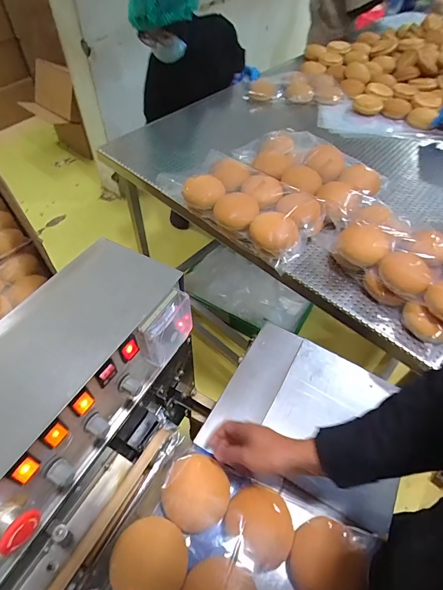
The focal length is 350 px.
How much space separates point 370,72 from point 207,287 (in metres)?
1.067

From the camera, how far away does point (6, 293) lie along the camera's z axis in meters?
0.845

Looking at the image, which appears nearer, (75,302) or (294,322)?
(75,302)

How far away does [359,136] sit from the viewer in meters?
1.076

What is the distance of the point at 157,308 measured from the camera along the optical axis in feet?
1.393

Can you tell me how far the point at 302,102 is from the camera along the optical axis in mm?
1189

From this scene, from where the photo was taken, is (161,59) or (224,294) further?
(224,294)

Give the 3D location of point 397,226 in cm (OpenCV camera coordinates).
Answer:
(37.0, -14.3, 72.7)

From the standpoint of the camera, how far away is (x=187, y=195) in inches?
30.73

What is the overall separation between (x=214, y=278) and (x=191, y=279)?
110 mm

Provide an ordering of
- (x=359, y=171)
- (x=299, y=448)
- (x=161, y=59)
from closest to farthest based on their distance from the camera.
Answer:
(x=299, y=448)
(x=359, y=171)
(x=161, y=59)

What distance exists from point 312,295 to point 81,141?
2.163 meters

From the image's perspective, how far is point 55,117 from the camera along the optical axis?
7.185 ft

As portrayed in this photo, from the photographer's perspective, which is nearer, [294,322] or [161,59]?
[161,59]

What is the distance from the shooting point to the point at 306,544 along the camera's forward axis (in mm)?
471

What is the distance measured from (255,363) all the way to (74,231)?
175.3cm

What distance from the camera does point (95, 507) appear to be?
0.442 m

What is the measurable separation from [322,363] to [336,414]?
0.095 meters

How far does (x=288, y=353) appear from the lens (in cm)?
68.2

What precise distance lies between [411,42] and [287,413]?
1.301 m

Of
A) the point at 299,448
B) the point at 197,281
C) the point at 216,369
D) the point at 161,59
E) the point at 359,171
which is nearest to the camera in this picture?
the point at 299,448

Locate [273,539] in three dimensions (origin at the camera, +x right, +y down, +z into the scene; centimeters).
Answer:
(7.1, 33.4, 47.4)

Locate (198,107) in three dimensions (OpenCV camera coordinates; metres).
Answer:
(-0.081, -0.649, 1.201)
